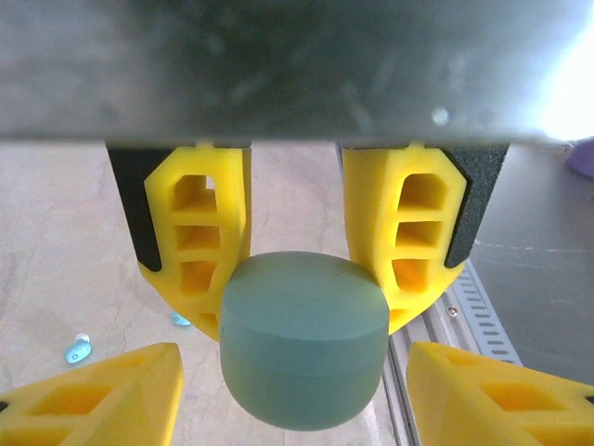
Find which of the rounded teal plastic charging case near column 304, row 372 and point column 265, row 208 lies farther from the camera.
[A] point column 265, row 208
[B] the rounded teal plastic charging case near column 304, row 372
A
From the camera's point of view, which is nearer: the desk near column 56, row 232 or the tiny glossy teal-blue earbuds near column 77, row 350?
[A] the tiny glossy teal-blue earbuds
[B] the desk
A
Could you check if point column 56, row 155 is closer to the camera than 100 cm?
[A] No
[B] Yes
B
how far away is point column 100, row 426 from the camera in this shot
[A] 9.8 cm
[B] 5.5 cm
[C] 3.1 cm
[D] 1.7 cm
B
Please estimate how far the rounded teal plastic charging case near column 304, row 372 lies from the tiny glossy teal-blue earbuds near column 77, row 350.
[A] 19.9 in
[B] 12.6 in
B
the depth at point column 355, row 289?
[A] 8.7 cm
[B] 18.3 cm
A
